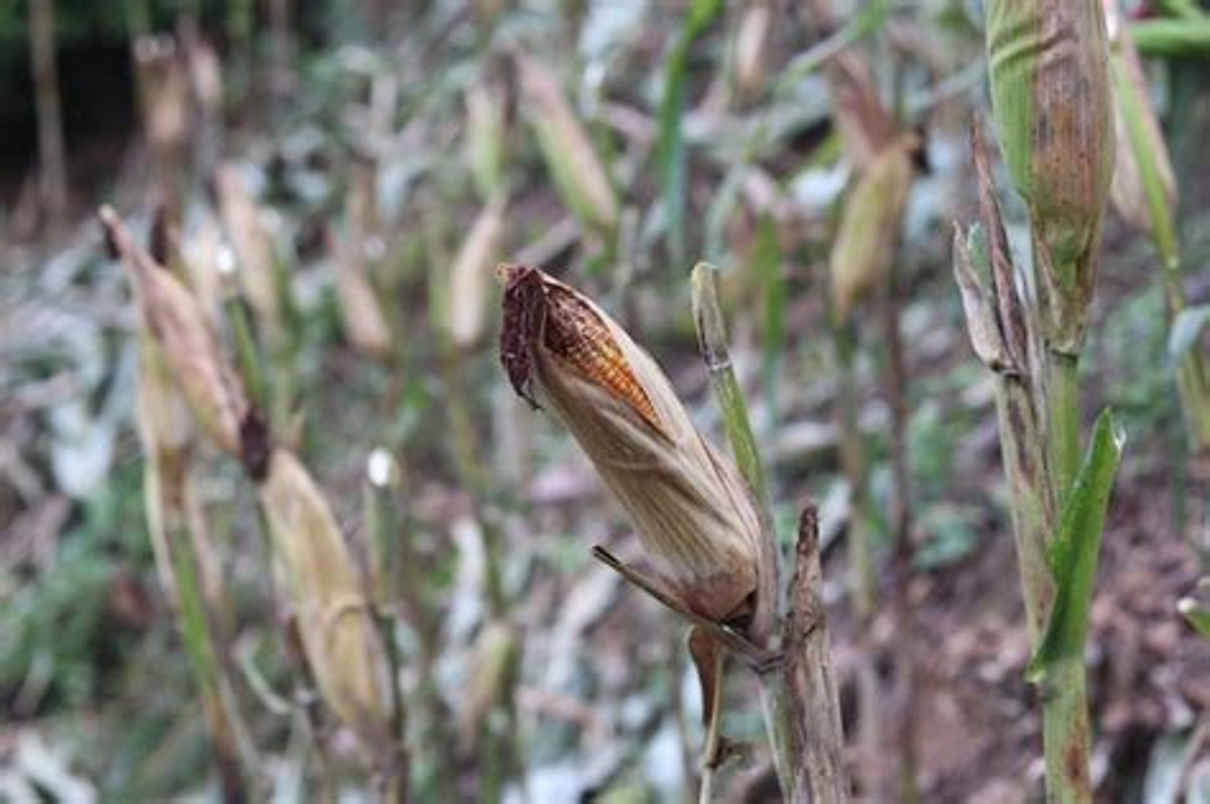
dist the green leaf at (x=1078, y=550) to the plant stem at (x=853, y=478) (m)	1.04
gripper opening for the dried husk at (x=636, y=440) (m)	0.05
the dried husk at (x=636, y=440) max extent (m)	0.21
